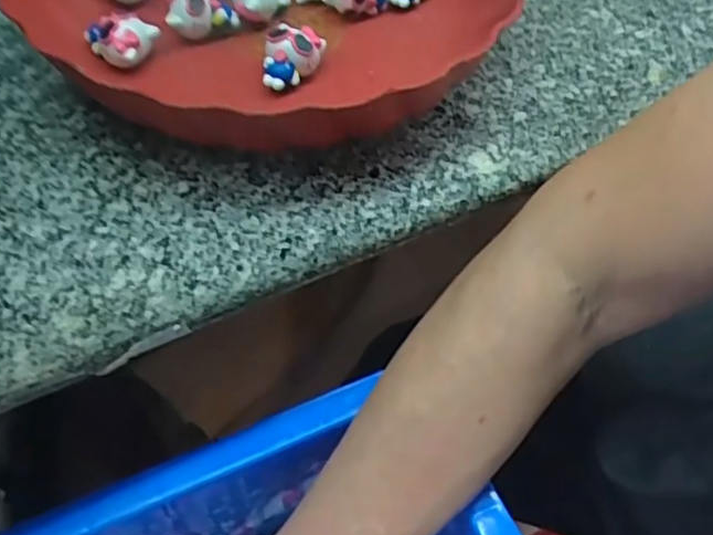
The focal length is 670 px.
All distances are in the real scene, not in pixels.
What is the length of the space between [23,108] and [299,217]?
145mm

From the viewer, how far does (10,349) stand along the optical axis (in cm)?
24.1

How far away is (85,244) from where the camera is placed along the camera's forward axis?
270 mm

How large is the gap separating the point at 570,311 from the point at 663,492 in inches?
5.85

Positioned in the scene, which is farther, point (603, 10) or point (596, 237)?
point (603, 10)

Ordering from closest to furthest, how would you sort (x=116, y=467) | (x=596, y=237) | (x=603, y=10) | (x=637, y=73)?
(x=596, y=237) < (x=637, y=73) < (x=603, y=10) < (x=116, y=467)

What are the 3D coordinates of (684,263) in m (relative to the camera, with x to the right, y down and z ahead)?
(0.117, -0.001, 0.237)

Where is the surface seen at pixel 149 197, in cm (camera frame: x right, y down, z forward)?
(-8.8, -3.0, 28.6)

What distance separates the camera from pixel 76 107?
12.50 inches

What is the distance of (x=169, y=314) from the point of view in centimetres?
25.4

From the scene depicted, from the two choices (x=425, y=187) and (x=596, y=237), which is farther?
(x=425, y=187)

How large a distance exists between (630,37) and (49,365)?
0.333 meters

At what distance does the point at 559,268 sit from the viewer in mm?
266

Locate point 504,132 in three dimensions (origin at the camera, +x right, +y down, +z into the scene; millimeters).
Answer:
(71, -64, 318)

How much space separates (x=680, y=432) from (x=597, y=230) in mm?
171

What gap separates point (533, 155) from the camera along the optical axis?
0.310 metres

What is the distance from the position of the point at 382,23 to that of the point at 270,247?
0.515 feet

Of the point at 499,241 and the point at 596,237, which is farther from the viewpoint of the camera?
the point at 499,241

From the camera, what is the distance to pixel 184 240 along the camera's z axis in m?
0.273

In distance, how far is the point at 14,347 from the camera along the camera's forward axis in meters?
0.241

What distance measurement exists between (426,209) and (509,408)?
9.2 cm

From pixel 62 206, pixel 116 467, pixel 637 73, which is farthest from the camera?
pixel 116 467

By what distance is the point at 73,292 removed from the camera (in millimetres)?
256
